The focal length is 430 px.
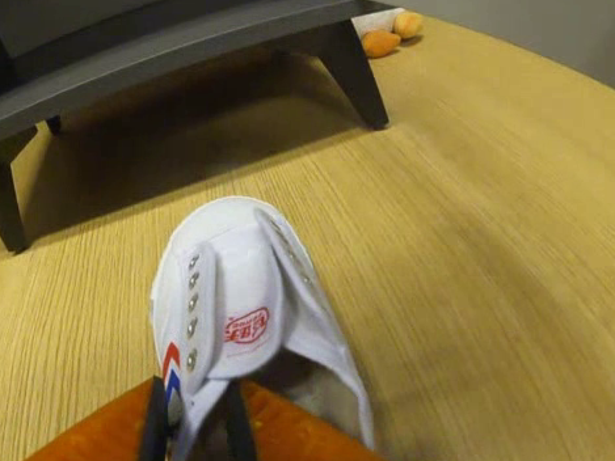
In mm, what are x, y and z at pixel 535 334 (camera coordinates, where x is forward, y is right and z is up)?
(175, 109, -55)

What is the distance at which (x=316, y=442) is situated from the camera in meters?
0.101

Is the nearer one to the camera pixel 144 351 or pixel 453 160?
pixel 144 351

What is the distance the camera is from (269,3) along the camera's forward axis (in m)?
0.267

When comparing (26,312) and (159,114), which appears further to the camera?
(159,114)

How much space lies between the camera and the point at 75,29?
0.396 meters

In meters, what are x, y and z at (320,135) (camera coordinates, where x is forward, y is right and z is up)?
(0.320, 0.012, 0.082)

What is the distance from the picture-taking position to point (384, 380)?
17.5cm

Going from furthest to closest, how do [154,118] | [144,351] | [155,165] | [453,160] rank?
1. [154,118]
2. [155,165]
3. [453,160]
4. [144,351]

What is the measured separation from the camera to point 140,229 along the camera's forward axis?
0.273 metres

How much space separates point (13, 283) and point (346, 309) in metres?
0.228

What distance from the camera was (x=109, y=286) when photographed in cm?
23.7

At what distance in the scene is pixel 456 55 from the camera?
385 mm

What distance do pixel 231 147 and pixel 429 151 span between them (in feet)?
0.498

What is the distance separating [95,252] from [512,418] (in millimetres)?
267

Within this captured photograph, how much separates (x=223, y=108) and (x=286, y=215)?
0.180 m

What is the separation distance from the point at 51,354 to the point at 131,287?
6.7 cm

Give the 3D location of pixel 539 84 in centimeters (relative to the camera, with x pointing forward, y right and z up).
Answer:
(32.8, 22.0, 14.1)

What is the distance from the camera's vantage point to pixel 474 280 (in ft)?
0.668

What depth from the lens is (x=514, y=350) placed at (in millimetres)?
172

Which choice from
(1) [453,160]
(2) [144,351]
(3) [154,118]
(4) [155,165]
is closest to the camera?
(2) [144,351]

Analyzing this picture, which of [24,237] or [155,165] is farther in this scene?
[155,165]
